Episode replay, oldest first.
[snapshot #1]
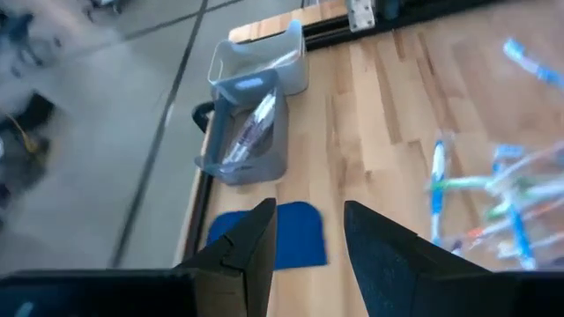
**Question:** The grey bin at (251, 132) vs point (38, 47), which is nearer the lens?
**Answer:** grey bin at (251, 132)

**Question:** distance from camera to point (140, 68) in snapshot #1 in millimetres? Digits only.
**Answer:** 2759

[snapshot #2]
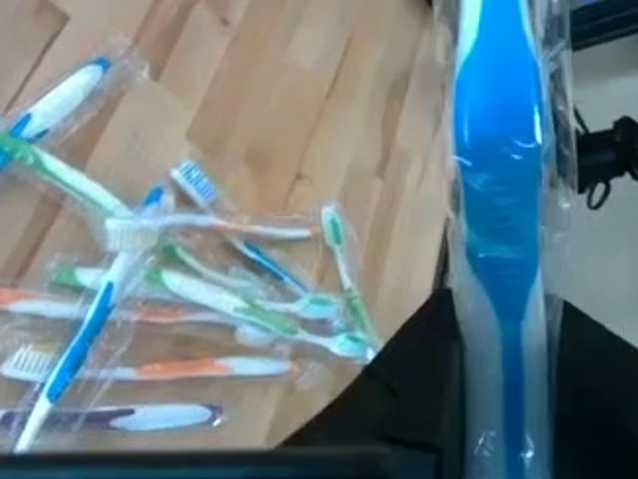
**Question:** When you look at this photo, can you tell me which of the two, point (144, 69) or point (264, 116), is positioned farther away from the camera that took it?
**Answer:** point (264, 116)

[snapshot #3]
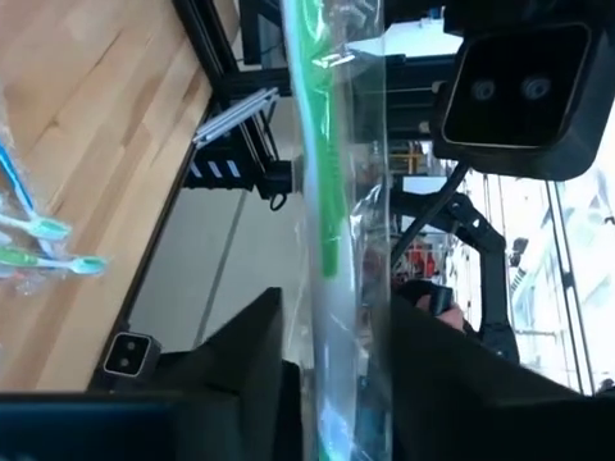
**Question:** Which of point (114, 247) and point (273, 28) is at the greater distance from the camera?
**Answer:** point (273, 28)

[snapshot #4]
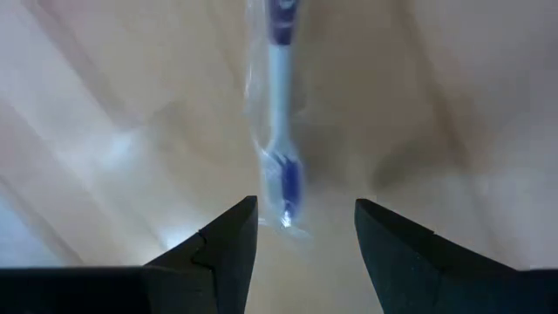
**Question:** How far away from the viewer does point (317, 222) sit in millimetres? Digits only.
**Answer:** 124

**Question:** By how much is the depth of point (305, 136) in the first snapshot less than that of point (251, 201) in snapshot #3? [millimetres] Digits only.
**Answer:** 2326

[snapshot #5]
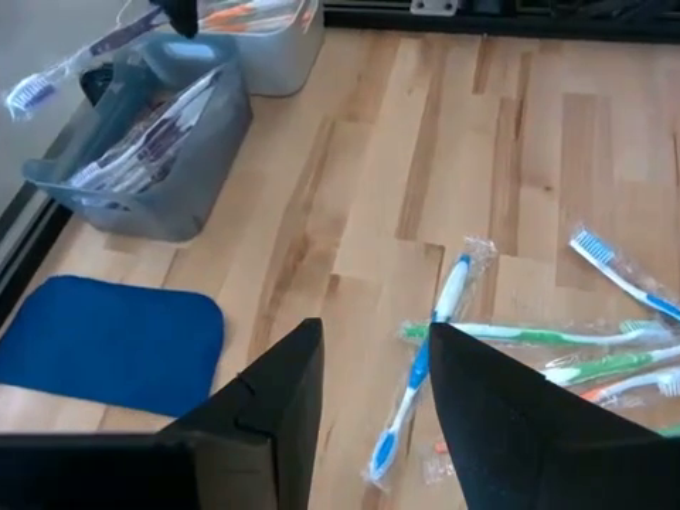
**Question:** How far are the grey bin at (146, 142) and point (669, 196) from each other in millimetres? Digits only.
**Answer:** 459

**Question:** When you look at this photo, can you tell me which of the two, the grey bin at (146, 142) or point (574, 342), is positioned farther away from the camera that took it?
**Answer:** grey bin at (146, 142)

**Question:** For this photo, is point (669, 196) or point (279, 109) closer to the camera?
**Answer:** point (669, 196)

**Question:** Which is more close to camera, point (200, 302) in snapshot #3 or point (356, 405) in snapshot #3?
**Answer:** point (356, 405) in snapshot #3

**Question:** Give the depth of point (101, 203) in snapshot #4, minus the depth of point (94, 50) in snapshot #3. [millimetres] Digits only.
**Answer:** -261

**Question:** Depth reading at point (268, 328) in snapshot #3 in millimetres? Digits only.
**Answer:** 83

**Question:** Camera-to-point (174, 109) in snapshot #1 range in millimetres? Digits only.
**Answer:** 2206

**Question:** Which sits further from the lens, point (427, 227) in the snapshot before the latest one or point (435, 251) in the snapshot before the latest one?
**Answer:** point (427, 227) in the snapshot before the latest one

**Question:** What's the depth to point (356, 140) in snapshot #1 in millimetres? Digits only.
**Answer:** 477

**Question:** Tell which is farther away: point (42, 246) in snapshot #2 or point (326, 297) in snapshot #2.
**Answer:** point (326, 297) in snapshot #2

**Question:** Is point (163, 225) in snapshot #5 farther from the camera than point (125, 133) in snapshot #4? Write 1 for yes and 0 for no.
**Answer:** 1

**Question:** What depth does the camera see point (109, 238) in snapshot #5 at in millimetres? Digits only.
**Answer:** 427

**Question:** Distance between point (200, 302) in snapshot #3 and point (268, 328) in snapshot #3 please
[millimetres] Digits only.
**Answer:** 2261

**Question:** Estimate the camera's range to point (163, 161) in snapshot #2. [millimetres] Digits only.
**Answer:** 400

